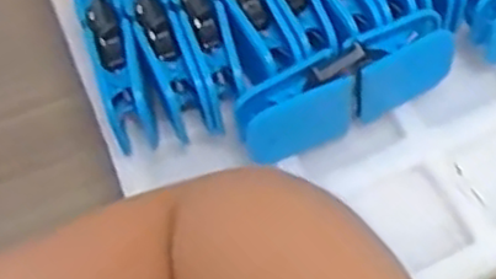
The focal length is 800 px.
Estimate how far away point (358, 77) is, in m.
0.395
